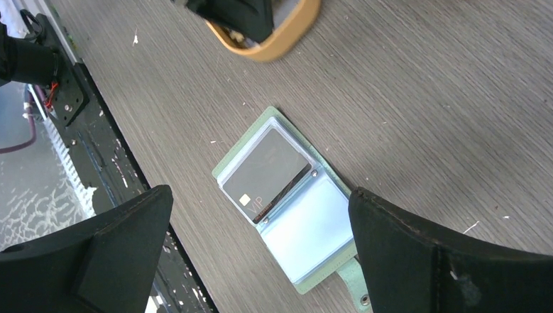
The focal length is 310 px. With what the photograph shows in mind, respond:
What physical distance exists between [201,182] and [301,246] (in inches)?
5.58

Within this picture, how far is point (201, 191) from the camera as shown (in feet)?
1.168

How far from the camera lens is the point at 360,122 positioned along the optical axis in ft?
0.912

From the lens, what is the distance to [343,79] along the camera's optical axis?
284 mm

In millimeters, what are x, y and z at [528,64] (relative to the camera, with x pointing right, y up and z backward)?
(182, 67, -227)

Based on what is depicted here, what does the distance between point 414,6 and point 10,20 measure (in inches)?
26.69

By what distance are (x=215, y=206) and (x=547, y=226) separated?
29.0 cm

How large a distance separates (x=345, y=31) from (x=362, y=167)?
12.5 cm

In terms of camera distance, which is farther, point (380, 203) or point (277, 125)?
point (277, 125)

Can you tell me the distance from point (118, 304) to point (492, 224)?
256mm

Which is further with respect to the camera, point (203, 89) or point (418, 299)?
point (203, 89)

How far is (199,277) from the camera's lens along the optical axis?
0.366 m

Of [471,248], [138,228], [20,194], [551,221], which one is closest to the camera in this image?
[471,248]

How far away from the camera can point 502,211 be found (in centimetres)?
23.4

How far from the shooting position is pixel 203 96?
1.162 feet

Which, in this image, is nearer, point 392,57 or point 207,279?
point 392,57

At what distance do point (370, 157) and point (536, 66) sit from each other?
0.431 ft

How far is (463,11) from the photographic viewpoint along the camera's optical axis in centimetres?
24.3

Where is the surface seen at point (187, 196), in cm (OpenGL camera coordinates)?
(-10.7, -4.8, -36.6)

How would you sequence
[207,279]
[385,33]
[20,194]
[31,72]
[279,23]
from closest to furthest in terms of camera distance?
[385,33] < [279,23] < [207,279] < [31,72] < [20,194]

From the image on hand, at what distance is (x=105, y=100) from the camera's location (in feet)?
1.413

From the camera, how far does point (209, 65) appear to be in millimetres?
350

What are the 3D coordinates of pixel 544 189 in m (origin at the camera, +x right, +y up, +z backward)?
(0.190, -0.023, -0.224)
